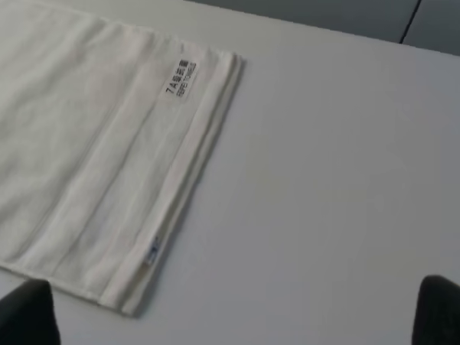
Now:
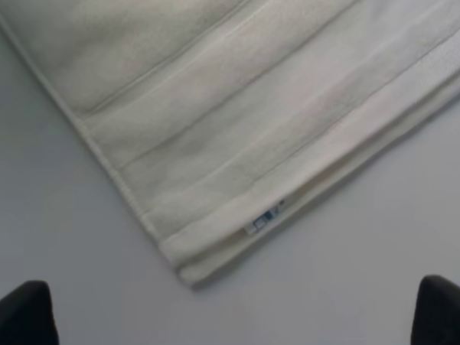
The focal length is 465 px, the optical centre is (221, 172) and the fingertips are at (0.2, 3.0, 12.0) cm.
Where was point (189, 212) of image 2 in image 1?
[108, 271]
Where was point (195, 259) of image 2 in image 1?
[127, 294]
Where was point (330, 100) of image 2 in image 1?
[150, 179]
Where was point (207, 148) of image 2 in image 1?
[100, 236]
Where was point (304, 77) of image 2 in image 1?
[132, 176]
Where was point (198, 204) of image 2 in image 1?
[111, 265]
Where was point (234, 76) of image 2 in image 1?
[94, 195]
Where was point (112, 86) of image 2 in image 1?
[24, 236]
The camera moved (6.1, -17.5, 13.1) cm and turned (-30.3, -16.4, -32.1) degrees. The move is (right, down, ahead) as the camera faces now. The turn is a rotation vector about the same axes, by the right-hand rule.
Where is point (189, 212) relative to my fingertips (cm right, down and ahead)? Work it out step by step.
In image 1: (108, 271)
Lens distortion: small
With the camera's turn undone = (108, 271) rotated by (30.3, 16.4, 32.1) degrees = (272, -10)
Parallax in y = -10 - 212 = -222 px
Pixels from centre = -10 - 172 = -182 px
Depth = (focal length · move down - pixels from centre · move ahead) / parallax = (465 · (-17.5) - (-182) · 13.1) / (-222) = (-8137.5 - (-2384.2)) / (-222) = -5753.3 / (-222) = 25.9 cm
Right of the camera = (x - centre x) · depth / focal length = (189 - 221) · 25.9 / 465 = -1.8 cm
Down from the camera = (y - centre y) · depth / focal length = (212 - 172) · 25.9 / 465 = 2.2 cm
Offset = (right, down, depth) - fingertips = (-1.8, 2.2, 25.9) - (0.2, 3.0, 12.0) = (-2.0, -0.8, 13.9) cm
Between the fingers? no
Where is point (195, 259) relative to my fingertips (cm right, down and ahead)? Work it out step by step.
In image 1: (127, 294)
Lens distortion: small
With the camera's turn undone = (127, 294) rotated by (30.3, 16.4, 32.1) degrees = (276, 22)
Parallax in y = 22 - 259 = -237 px
Pixels from centre = 22 - 172 = -150 px
Depth = (focal length · move down - pixels from centre · move ahead) / parallax = (465 · (-17.5) - (-150) · 13.1) / (-237) = (-8137.5 - (-1965)) / (-237) = -6172.5 / (-237) = 26.0 cm
Right of the camera = (x - centre x) · depth / focal length = (195 - 221) · 26.0 / 465 = -1.5 cm
Down from the camera = (y - centre y) · depth / focal length = (259 - 172) · 26.0 / 465 = 4.9 cm
Offset = (right, down, depth) - fingertips = (-1.5, 4.9, 26.0) - (0.2, 3.0, 12.0) = (-1.7, 1.9, 14.0) cm
Between the fingers? no
